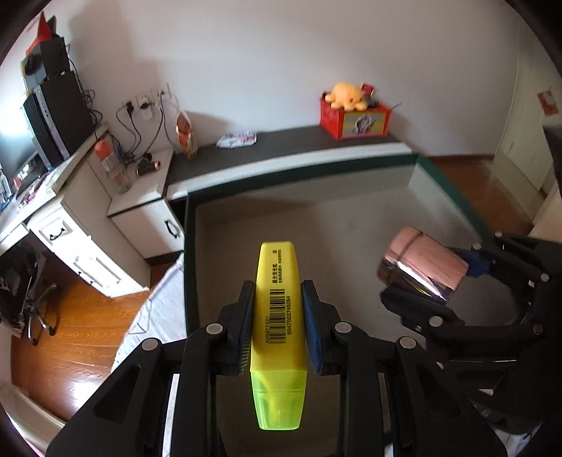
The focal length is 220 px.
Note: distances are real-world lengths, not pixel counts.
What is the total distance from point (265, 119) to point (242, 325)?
1119mm

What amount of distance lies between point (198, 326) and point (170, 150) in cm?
107.1

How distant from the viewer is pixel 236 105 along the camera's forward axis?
920 mm

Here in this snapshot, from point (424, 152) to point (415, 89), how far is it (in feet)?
2.025

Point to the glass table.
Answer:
[316,218]

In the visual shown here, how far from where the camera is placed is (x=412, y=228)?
0.125 meters

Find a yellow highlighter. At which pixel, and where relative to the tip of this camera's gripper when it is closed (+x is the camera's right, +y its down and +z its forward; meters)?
(278,316), offset (0.001, 0.006, -0.032)

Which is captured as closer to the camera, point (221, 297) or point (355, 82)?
point (221, 297)

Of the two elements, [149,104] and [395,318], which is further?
[149,104]

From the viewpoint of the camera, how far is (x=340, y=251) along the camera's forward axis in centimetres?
20.5

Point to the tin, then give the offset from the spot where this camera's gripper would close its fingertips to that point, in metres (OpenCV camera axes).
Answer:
(422,265), offset (0.088, -0.014, -0.023)

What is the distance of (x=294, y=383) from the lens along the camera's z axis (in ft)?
0.260

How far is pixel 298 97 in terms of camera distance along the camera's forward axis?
95.2 centimetres

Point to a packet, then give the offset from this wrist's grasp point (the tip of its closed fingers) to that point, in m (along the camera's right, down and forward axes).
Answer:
(235, 139), offset (-0.197, -0.483, 0.848)

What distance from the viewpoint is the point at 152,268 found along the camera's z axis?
1.050 metres

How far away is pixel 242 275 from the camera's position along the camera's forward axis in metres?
0.194

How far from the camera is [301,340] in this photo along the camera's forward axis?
0.090 m

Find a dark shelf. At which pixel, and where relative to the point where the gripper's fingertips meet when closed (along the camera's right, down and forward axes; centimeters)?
(281, 148), offset (2.4, -41.0, 79.7)

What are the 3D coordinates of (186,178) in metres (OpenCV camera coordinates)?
(-0.382, -0.227, 0.851)

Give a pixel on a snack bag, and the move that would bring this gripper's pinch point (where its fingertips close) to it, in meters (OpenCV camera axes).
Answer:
[186, 135], offset (-0.408, -0.470, 0.730)

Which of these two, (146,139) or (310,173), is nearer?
(310,173)

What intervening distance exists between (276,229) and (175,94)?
0.970m

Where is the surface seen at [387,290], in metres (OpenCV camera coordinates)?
(0.070, 0.037, 0.119)
